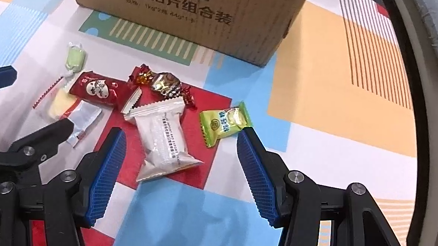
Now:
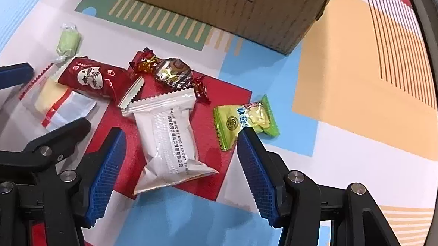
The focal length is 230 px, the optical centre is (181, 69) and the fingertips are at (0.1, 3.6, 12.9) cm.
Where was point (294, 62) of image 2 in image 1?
[269, 73]
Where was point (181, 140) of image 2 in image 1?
[173, 137]
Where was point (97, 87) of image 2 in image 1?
[103, 97]
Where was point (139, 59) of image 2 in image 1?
[137, 73]
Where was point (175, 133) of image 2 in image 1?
[169, 131]
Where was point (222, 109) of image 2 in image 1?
[207, 113]
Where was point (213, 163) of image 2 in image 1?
[200, 156]
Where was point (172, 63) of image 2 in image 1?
[165, 76]
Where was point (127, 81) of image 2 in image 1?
[128, 91]
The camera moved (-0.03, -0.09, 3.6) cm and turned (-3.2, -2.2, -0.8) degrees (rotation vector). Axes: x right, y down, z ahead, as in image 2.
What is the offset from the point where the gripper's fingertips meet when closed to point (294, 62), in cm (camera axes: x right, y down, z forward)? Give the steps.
Match in image 1: (269, 73)
Lens distortion: too large to triangulate
Depth by eye ~ 18.2 cm
Right of the camera ~ 9.7 cm
Down from the camera ~ -0.5 cm
Offset = (right, down, depth) - fingertips = (9.7, -0.5, 18.2) - (0.1, 3.6, 12.9) = (9.6, -4.1, 5.3) cm
If I closed now, would that point be between the fingertips? no
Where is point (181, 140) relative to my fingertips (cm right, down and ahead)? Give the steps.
Match in image 1: (173, 137)
Lens distortion: small
Corrected for the turn = (173, 137) rotated by (3.2, 2.2, 0.8) degrees = (181, 123)
Disparity in y = 123 - 140 = -17 px
Pixels from centre = 123 - 69 = 54 px
Depth = (focal length * move down - pixels from centre * move ahead) / disparity = (230 * (-0.09) - 54 * 3.6) / (-17) = (-20.7 - 194.4) / (-17) = -215.1 / (-17) = 12.7 cm
Right of the camera ~ 0.0 cm
Down from the camera ~ 4.1 cm
Offset = (right, down, depth) - fingertips = (0.0, 4.1, 12.7) - (0.1, 3.6, 12.9) = (-0.1, 0.5, -0.2) cm
If I closed now, would that point be between the fingertips? yes
